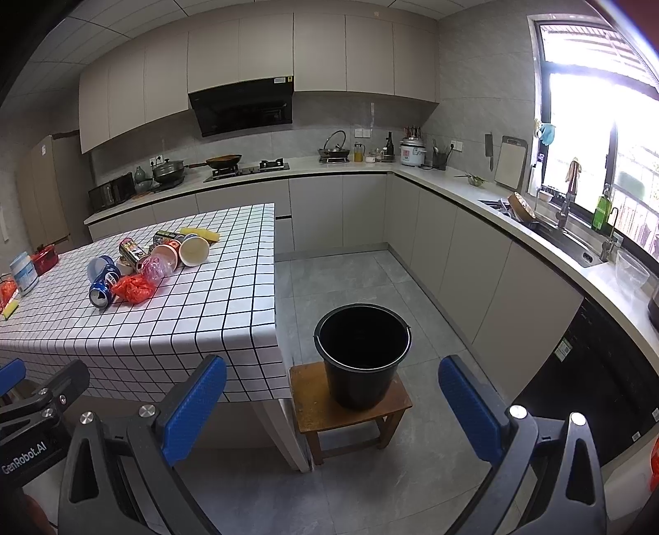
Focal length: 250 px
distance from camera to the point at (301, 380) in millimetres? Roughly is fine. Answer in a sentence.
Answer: Measured from the camera, the point at (301, 380) is 767 millimeters away.
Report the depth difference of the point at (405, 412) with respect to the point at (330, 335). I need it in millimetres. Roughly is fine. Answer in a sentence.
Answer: The difference in camera distance, the point at (405, 412) minus the point at (330, 335), is 370 millimeters.
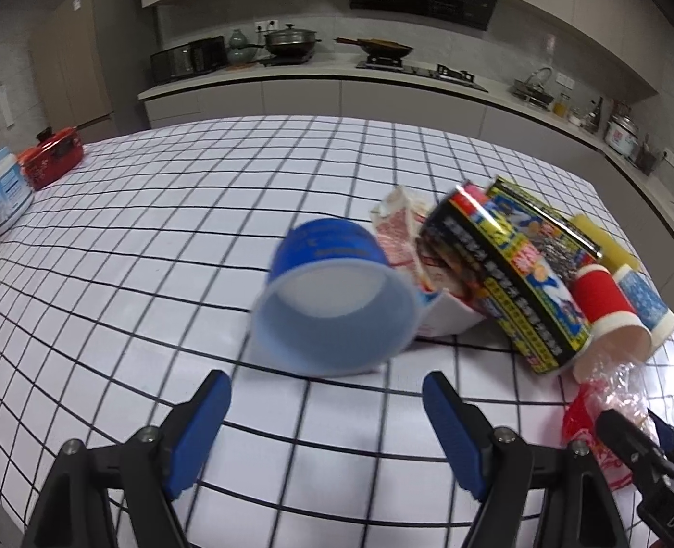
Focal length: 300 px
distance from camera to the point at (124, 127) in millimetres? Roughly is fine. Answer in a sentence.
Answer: Measured from the camera, the point at (124, 127) is 1391 millimeters away.
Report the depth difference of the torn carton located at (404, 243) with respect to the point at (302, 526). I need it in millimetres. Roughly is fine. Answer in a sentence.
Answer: The difference in camera distance, the torn carton located at (404, 243) minus the point at (302, 526), is 77 millimeters.
